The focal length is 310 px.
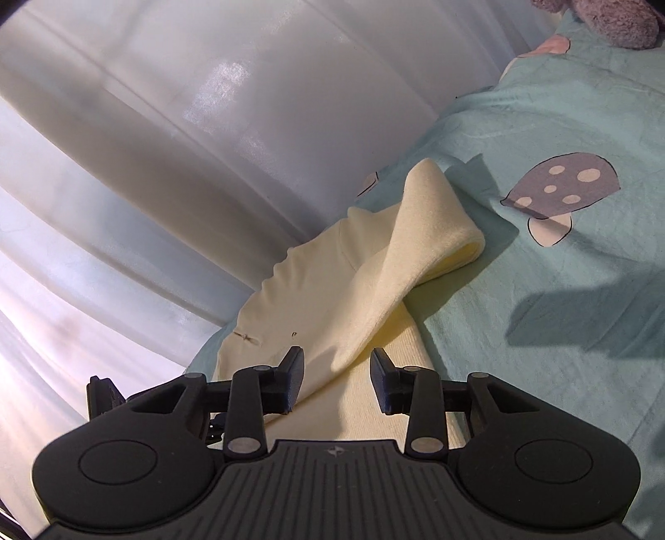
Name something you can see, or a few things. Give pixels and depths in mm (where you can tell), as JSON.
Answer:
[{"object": "sleeve", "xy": [419, 232]}, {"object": "sheet", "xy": [540, 290], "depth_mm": 161}]

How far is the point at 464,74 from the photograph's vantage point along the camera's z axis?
422mm

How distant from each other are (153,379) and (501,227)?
99.6cm

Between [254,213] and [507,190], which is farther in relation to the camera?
[254,213]

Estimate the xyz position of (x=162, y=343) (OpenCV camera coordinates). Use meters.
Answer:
(-0.458, 0.171, 0.733)

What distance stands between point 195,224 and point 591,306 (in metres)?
0.572

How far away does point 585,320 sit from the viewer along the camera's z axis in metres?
0.126

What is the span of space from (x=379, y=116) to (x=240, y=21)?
0.293 metres

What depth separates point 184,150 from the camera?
474mm

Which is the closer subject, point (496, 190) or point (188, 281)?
point (496, 190)

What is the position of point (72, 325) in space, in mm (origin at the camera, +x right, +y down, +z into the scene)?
(-750, 131, 653)

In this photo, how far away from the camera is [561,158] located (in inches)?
7.30

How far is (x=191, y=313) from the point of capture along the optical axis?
680mm

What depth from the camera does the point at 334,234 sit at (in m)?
0.430

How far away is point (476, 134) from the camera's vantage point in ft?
0.951

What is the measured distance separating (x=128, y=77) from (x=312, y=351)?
1.788ft

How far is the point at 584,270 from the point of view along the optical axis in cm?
13.6

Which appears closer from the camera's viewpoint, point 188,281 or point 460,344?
point 460,344
